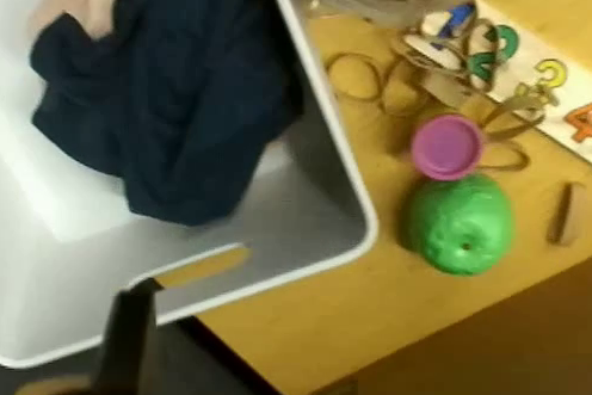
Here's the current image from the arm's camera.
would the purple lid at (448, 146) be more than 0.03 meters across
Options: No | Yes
Yes
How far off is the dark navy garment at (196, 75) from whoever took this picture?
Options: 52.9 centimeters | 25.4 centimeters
52.9 centimeters
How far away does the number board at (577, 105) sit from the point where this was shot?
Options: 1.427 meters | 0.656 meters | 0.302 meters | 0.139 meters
0.656 meters
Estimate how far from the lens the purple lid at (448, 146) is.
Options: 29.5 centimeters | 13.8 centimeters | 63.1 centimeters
63.1 centimeters
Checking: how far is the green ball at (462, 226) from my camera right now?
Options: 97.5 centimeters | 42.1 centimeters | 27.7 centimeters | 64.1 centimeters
64.1 centimeters
